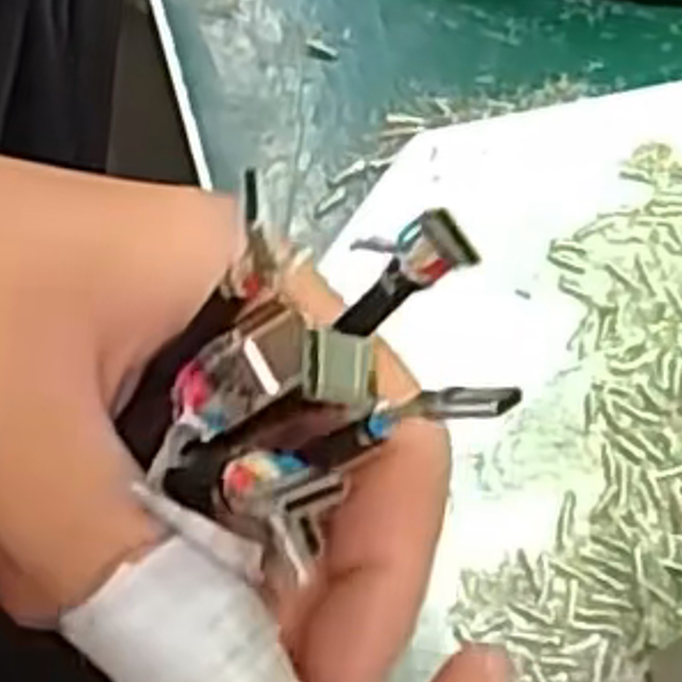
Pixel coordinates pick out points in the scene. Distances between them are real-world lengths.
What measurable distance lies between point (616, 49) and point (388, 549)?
0.156m

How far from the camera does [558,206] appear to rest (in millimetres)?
259

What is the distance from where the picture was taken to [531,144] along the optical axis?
0.266 meters

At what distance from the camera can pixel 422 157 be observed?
267 millimetres

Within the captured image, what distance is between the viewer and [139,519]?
17.1cm

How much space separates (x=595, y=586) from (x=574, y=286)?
0.195 feet

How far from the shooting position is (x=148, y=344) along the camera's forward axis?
0.601 ft

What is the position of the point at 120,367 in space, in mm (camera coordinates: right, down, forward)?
(-29, 4, 183)

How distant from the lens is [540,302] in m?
0.253

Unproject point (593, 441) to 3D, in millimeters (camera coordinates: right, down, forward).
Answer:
(47, 19, 240)

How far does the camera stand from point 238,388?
15.9 centimetres

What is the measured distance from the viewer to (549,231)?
0.258 m

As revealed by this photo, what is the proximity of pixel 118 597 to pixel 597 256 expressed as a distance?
12.7 centimetres

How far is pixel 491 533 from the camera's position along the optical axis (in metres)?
0.235

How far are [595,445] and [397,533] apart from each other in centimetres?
7.1

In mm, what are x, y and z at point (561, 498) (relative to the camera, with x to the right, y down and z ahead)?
(40, 29, 237)
